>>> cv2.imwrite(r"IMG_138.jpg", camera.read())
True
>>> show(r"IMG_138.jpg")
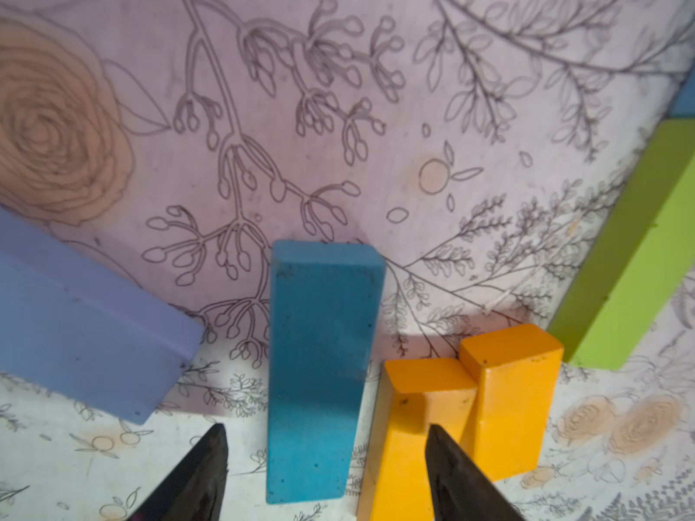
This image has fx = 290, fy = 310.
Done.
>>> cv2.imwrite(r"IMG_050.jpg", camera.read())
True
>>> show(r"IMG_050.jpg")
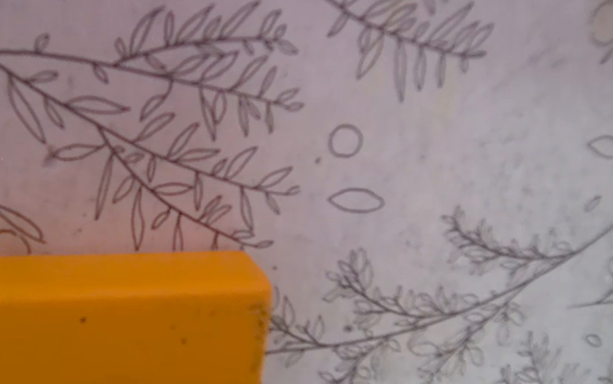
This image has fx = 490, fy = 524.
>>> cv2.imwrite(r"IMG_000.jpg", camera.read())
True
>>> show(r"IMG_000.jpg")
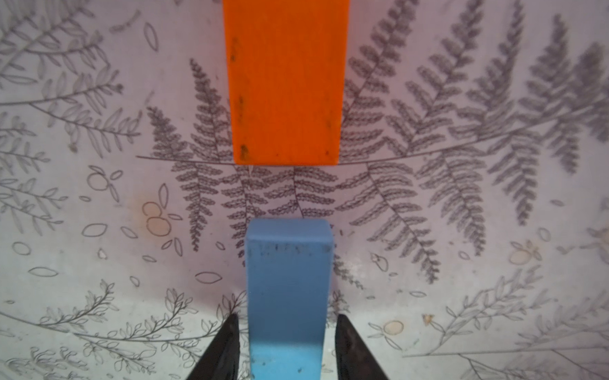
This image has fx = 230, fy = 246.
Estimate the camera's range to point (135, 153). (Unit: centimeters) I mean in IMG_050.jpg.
Approximately 7.3 centimetres.
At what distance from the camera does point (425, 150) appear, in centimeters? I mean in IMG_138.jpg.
Approximately 7.9 centimetres.
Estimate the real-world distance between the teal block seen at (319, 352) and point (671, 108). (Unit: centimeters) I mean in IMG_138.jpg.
Approximately 11.7 centimetres.
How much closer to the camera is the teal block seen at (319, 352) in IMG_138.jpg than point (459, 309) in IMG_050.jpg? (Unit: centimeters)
3.3 centimetres.
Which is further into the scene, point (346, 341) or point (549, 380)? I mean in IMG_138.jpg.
Point (549, 380).
